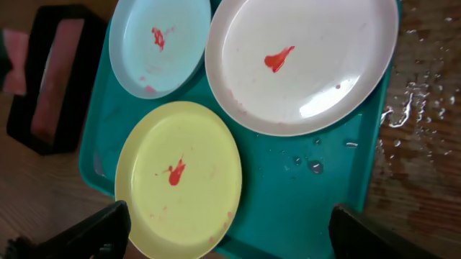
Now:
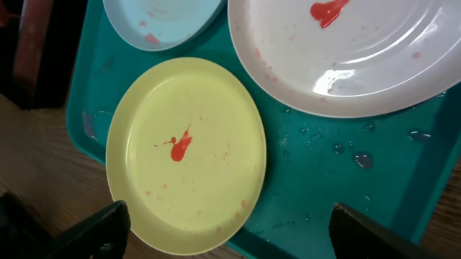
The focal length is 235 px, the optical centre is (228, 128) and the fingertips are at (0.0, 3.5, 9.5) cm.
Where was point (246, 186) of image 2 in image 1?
[230, 199]
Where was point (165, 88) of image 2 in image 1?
[162, 127]
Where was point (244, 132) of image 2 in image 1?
[225, 155]
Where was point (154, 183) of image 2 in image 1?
[156, 206]
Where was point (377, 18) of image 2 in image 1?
[309, 64]
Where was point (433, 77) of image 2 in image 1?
[350, 100]
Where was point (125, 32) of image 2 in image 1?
[129, 85]
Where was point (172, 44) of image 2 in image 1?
[166, 93]
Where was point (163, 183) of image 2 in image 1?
[164, 205]
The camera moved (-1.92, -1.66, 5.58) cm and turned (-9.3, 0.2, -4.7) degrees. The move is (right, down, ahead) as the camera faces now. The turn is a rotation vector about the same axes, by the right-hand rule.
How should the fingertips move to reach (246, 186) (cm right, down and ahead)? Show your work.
Match in image 1: (230, 199)
Lens distortion: small
Corrected for the turn = (230, 199) rotated by (9.3, -0.2, 4.7) degrees = (225, 159)
Disparity in y = 159 - 186 = -27 px
Pixels from centre = 159 - 128 = 31 px
Depth = (focal length × move down - pixels from centre × move ahead) / disparity = (235 × (-1.66) - 31 × 5.58) / (-27) = (-390.1 - 172.98) / (-27) = -563.08 / (-27) = 20.9 cm
Right of the camera = (x - centre x) × depth / focal length = (246 - 228) × 20.9 / 235 = 1.6 cm
Down from the camera = (y - centre y) × depth / focal length = (186 - 128) × 20.9 / 235 = 5.2 cm
Offset = (right, down, depth) - fingertips = (1.6, 5.2, 20.9) - (0.0, 3.5, 9.5) = (1.6, 1.7, 11.4) cm
Between the fingers? no
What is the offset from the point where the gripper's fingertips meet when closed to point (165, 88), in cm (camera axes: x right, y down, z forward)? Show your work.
Match in image 1: (162, 127)
Lens distortion: small
Corrected for the turn = (162, 127) rotated by (9.3, -0.2, 4.7) degrees = (162, 83)
Disparity in y = 83 - 88 = -5 px, too small to triangulate
Depth ≈ 25.3 cm
Right of the camera = (x - centre x) × depth / focal length = (165 - 228) × 25.3 / 235 = -6.8 cm
Down from the camera = (y - centre y) × depth / focal length = (88 - 128) × 25.3 / 235 = -4.3 cm
Offset = (right, down, depth) - fingertips = (-6.8, -4.3, 25.3) - (0.0, 3.5, 9.5) = (-6.8, -7.8, 15.8) cm
Between the fingers? no
